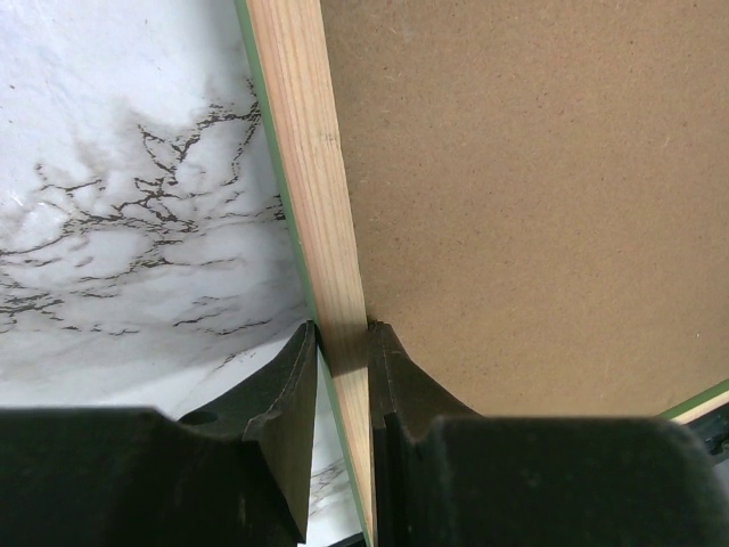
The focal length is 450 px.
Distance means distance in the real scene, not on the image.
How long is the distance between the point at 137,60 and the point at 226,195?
0.123ft

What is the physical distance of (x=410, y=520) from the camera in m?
0.053

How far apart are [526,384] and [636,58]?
0.142 m

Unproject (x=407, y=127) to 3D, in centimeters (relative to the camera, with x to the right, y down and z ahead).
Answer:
(1.2, -4.4, 13.0)

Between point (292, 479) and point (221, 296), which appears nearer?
point (292, 479)

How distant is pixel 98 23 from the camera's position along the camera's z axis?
0.094 metres

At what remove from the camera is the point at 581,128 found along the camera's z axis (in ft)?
0.507

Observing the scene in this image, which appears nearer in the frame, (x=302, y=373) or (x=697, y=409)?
(x=302, y=373)

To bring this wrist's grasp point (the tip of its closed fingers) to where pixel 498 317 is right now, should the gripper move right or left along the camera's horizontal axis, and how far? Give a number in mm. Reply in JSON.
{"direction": "right", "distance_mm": 60}

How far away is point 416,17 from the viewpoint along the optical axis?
11.6 cm

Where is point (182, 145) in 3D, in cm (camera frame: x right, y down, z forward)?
(-4.7, -3.4, 11.2)

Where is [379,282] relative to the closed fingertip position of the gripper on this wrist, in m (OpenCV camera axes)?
(0.011, -0.018, 0.003)

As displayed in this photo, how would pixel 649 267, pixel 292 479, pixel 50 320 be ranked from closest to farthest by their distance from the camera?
1. pixel 292 479
2. pixel 50 320
3. pixel 649 267

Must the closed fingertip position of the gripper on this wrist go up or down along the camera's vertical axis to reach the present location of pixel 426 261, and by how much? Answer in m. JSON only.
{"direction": "up", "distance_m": 0.025}

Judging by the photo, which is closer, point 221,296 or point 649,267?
point 221,296

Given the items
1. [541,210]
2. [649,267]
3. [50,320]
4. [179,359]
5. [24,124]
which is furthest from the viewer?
[649,267]

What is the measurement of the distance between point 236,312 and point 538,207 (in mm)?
113

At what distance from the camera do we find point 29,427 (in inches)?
1.30

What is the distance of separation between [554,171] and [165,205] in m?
0.128

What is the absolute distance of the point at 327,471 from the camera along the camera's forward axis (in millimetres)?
202

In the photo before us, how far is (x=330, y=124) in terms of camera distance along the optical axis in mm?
115

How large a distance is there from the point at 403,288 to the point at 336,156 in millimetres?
56

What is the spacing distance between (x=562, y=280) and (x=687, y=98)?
83mm

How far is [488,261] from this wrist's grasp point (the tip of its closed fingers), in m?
0.060

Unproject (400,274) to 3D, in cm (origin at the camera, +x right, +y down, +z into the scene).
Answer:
(1.1, -0.2, 15.4)

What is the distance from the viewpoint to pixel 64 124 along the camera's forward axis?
0.101 m

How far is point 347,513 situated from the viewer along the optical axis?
0.744 feet
